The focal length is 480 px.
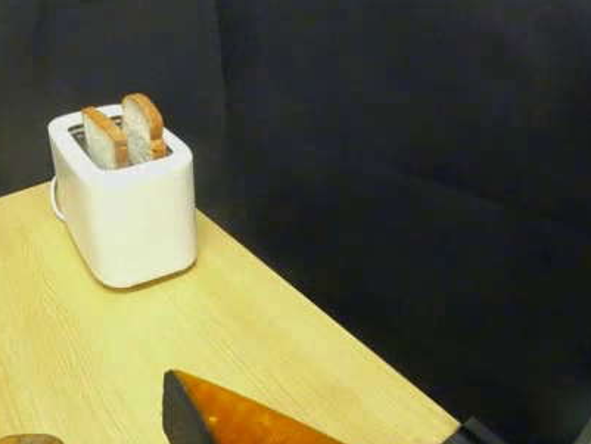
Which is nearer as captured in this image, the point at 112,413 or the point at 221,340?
the point at 112,413

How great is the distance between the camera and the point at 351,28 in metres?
0.68

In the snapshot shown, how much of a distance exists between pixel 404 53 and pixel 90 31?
505 mm

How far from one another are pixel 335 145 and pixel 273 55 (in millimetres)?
202

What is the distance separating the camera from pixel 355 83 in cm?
72.4

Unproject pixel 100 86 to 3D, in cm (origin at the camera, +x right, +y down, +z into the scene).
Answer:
(-32.1, -26.5, 72.5)

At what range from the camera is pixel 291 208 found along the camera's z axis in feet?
3.04

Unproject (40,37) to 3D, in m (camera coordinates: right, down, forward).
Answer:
(-0.375, -0.331, 0.602)

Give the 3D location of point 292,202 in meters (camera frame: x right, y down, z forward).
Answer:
(-0.006, -0.041, 0.918)

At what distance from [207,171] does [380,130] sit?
419 mm

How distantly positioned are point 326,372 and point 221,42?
0.70 metres

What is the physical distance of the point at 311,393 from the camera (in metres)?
0.41

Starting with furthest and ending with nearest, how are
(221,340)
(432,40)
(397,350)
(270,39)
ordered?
(397,350), (270,39), (432,40), (221,340)

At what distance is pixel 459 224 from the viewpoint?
2.388ft

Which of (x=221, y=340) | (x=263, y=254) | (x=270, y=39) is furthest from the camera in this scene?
(x=263, y=254)

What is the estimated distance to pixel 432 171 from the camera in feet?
2.36

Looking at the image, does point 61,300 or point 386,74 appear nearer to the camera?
point 61,300

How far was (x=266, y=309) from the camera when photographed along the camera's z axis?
1.618 feet

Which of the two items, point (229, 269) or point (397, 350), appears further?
point (397, 350)

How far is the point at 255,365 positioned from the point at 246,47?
24.63 inches

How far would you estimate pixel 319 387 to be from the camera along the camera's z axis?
41.2cm

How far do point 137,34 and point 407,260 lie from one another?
640 millimetres

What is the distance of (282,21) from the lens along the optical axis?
738mm
